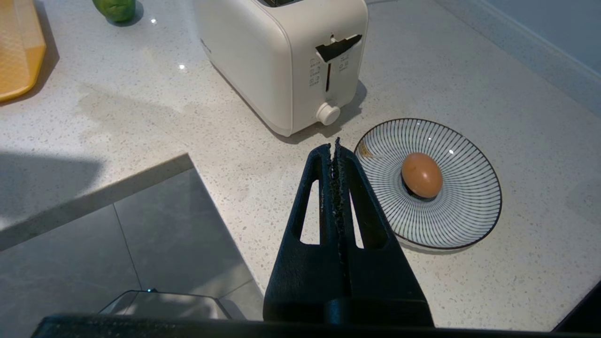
Pixel (120, 278) appears at a camera distance of 43 inches.
The Euclidean distance from the striped plate near (460, 220) to pixel (566, 196) measures 7 inches.
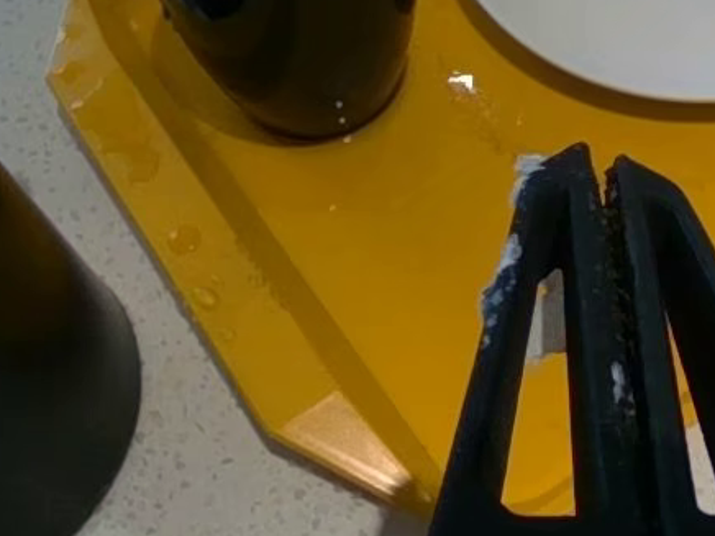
Pixel (235, 454) appears at a camera distance of 14 inches.
The Euclidean distance from pixel (263, 36) to pixel (92, 166) measures 4 inches.
